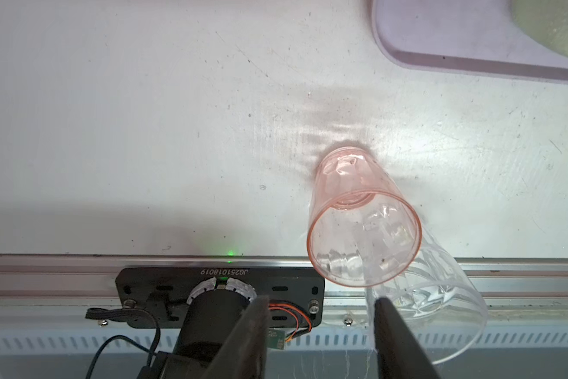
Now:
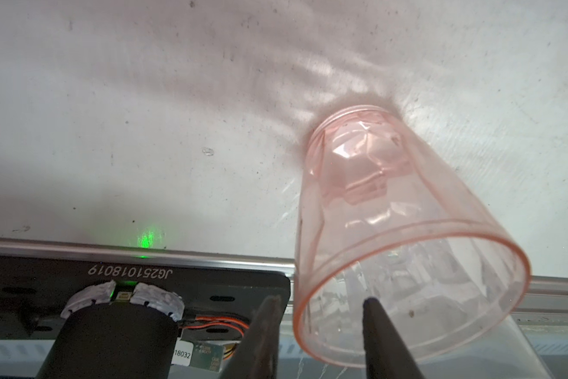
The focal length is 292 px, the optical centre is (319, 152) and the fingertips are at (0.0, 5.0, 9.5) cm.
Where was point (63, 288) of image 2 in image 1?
[186, 285]
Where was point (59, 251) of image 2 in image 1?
[185, 261]
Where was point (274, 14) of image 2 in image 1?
[287, 111]
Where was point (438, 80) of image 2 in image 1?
[382, 126]
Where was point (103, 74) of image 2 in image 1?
[211, 154]
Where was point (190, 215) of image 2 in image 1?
[256, 230]
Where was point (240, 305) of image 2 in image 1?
[292, 294]
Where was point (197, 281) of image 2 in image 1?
[263, 275]
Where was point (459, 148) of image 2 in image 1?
[412, 163]
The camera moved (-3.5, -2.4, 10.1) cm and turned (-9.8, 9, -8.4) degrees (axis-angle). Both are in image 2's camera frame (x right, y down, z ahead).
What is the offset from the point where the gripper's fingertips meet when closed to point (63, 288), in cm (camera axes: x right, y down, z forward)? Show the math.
Match in image 1: (186, 285)
Lens distortion: small, but non-square pixels can throw off triangulation
Depth by eye ≈ 16.6 cm
Right of the camera ≈ -14.7 cm
Down from the camera ≈ 7.3 cm
Offset = (right, down, depth) - fingertips = (-14.7, 7.3, 16.6) - (0.0, 5.0, 9.5) = (-14.7, 2.3, 7.1) cm
Between the fingers? no
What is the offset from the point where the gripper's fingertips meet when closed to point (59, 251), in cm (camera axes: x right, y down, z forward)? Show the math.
Match in image 1: (185, 261)
Lens distortion: small
Without the rotation = (185, 261) rotated by (9.8, -9, 8.4) degrees = (120, 190)
Parallax in x = 120 - 59 = 61 px
Pixels from centre = 120 - 319 = -199 px
Depth = (focal length · move right - pixels from centre · move ahead) / parallax = (292 · (-3.5) - (-199) · 10.1) / 61 = (-1022 - (-2009.9)) / 61 = 987.9 / 61 = 16.2 cm
Right of the camera ≈ -14.5 cm
Down from the camera ≈ 5.2 cm
Offset = (right, down, depth) - fingertips = (-14.5, 5.2, 16.2) - (0.0, 5.0, 9.5) = (-14.5, 0.2, 6.7) cm
Between the fingers? no
